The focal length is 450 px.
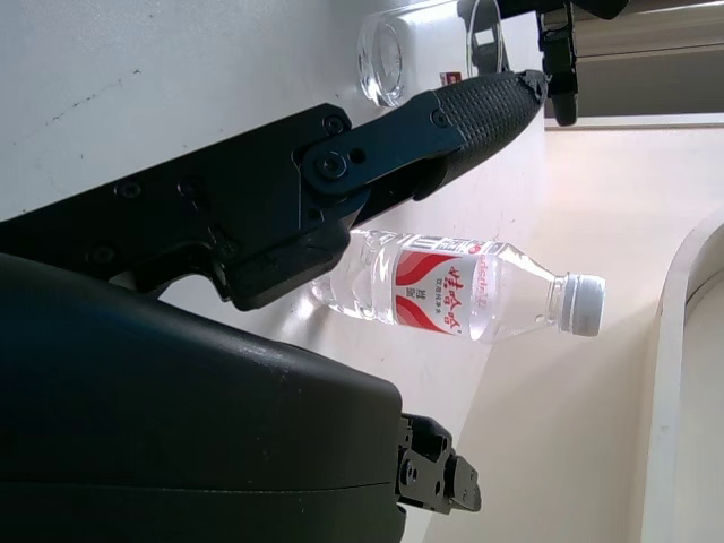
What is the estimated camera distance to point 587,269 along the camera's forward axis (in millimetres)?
912

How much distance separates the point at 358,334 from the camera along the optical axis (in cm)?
38.0

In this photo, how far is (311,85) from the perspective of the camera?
0.935 ft

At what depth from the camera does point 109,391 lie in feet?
0.169

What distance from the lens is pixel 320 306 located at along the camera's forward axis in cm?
32.5

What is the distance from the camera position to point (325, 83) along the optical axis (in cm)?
29.5

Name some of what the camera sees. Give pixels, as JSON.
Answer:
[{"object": "bottle", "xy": [453, 294]}, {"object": "cup", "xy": [421, 46]}]
